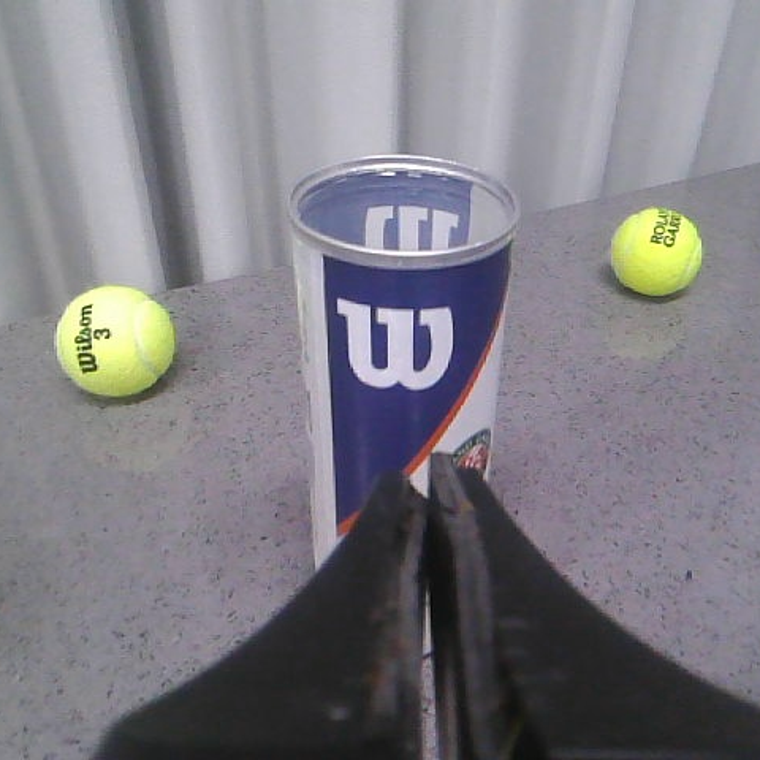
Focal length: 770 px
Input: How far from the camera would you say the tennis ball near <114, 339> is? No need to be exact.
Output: approximately 0.45 metres
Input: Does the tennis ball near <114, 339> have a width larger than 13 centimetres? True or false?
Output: false
